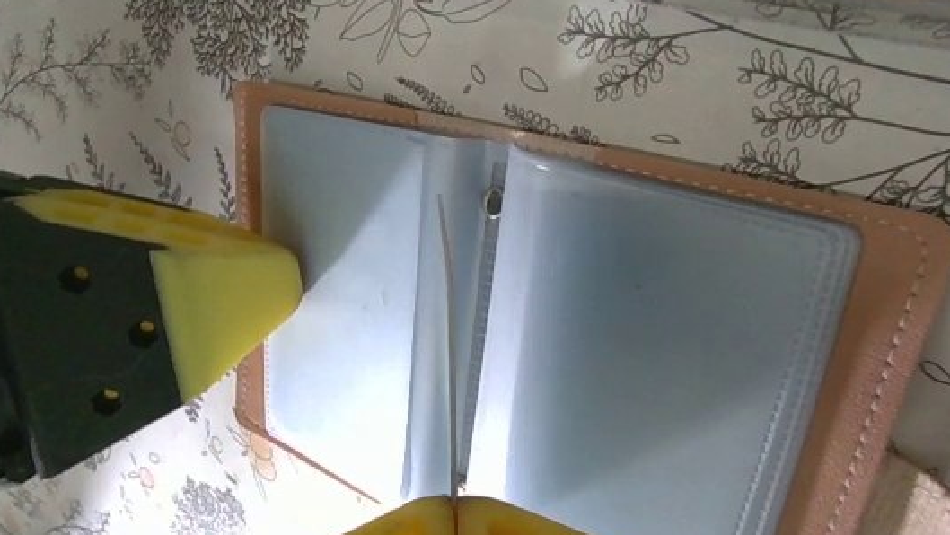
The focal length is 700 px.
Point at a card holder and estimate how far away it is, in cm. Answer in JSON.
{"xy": [819, 365], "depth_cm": 11.7}
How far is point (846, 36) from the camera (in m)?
0.108
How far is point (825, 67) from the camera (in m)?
0.111
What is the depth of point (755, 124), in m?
0.119
